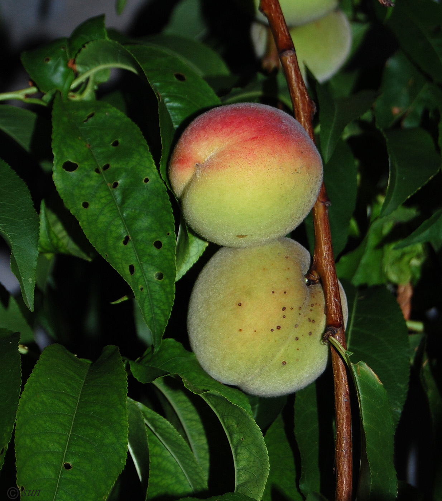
Based on the photo, the length of the leaf with holes seen at [117, 200] is estimated at 10 cm.
A grasp on the leaf with holes seen at [117, 200] requires a jaw opening of about 4 cm.
To fit around the red blushed peach seen at [245, 174], the fingers should spread 5 cm.
